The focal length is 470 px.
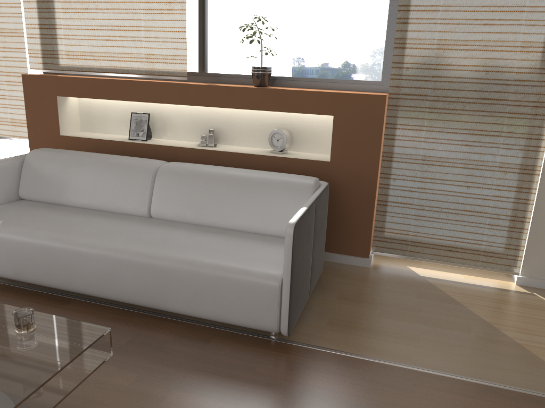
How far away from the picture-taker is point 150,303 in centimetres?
253

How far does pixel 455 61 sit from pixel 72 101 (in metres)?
3.00

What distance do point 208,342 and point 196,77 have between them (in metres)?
2.18

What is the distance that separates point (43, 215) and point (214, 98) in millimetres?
1390

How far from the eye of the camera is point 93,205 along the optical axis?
10.4ft

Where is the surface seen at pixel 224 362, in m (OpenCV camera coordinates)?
(-0.23, 0.75, 2.23)

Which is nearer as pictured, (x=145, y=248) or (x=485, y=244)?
(x=145, y=248)

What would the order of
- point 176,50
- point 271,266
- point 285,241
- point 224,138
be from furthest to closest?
point 224,138 → point 176,50 → point 271,266 → point 285,241

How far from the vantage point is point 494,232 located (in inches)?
124

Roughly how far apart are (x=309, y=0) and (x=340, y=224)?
1609 millimetres

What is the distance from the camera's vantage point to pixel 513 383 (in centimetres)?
217

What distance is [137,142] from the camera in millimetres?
3679

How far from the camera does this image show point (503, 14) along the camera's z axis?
9.19ft

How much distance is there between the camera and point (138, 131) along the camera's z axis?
3757 mm

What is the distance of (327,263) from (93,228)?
1.60 meters

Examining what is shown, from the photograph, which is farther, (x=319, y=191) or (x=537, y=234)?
(x=537, y=234)

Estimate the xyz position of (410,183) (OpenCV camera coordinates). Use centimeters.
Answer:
(94, -14, 322)

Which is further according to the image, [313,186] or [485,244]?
[485,244]

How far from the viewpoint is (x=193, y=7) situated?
3618mm

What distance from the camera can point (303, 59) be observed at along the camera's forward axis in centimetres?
348

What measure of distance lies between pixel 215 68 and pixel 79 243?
5.89 feet

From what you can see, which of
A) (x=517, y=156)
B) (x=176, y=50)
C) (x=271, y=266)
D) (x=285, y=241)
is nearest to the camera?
(x=285, y=241)

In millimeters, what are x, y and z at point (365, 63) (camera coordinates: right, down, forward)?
(660, -1001, 3356)
